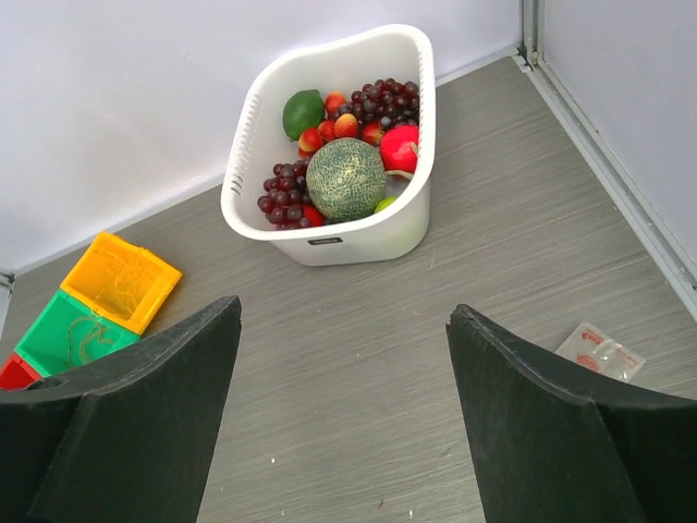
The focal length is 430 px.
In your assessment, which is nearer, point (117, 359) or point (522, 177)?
point (117, 359)

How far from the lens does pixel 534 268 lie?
539mm

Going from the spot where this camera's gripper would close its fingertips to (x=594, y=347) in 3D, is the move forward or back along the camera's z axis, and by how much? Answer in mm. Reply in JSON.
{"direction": "forward", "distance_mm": 302}

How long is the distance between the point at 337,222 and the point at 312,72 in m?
0.27

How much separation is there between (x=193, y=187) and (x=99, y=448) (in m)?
0.84

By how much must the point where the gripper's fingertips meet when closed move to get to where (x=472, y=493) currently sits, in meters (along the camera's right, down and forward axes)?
(0.134, 0.231, 0.305)

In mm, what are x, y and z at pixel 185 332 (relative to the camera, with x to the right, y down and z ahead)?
(-43, 19, 112)

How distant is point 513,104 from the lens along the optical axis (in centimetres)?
66.4

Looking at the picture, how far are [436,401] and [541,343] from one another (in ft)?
0.46

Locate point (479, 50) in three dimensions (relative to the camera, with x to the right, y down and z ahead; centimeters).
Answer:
(22.5, -36.4, 73.3)

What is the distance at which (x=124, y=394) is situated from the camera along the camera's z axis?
7.6 centimetres

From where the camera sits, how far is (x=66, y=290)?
71.2 centimetres

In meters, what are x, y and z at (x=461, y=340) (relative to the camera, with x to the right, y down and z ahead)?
(0.035, 0.025, 0.135)

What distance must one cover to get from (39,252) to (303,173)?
0.69 m

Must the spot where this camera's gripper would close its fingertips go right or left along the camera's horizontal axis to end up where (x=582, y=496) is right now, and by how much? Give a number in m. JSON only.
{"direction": "right", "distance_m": 0.041}

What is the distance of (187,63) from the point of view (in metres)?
0.66

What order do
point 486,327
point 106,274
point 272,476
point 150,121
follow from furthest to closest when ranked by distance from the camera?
point 106,274
point 150,121
point 272,476
point 486,327

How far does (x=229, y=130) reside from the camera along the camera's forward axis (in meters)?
0.77

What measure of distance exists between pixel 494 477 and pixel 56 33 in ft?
2.45

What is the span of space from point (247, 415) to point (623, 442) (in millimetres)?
591

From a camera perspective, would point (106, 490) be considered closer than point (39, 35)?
Yes

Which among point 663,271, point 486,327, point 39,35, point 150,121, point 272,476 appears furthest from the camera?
point 150,121

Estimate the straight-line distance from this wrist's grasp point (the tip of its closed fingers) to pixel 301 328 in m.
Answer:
0.48

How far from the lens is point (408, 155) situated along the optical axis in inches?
23.65

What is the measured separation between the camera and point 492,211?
594 mm

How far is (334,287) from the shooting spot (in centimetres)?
62.9
